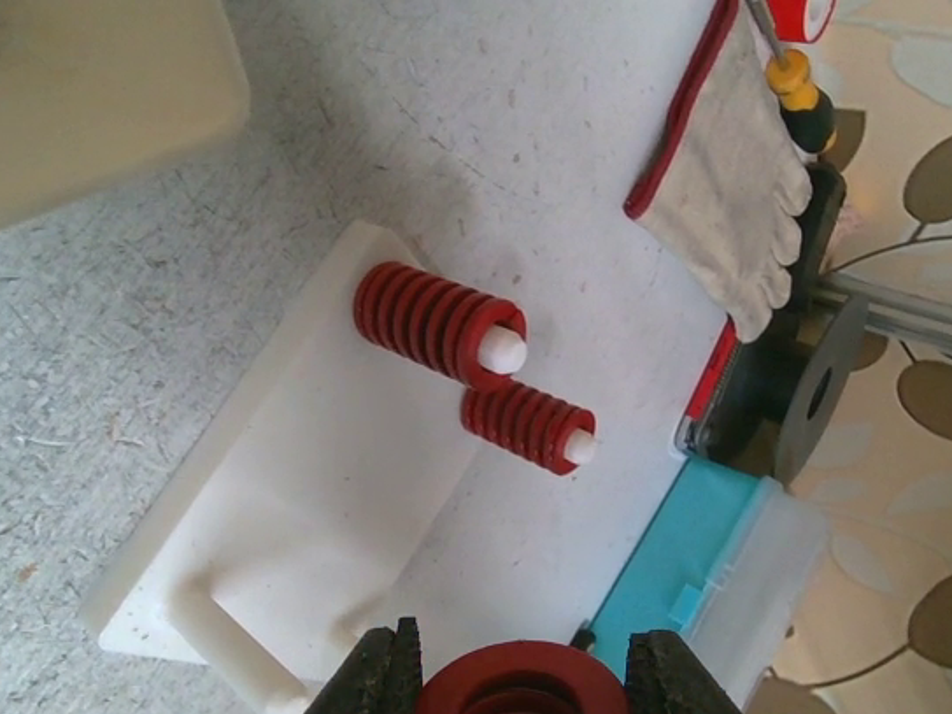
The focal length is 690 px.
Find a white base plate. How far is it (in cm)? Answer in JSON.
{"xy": [297, 509], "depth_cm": 24.4}
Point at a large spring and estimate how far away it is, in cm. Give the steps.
Position in the image: (453, 328)
Edges: (426, 366), (455, 283)
Size in pixels = √((455 - 426)² + (366 - 283)²) = 88 px
Actual size ≈ 2.8 cm
Depth = focal length · actual size / size in pixels = 690 · 2.8 / 88 = 22.0 cm
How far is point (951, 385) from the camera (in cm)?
71.3
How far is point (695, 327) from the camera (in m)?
0.516
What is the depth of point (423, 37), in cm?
22.9
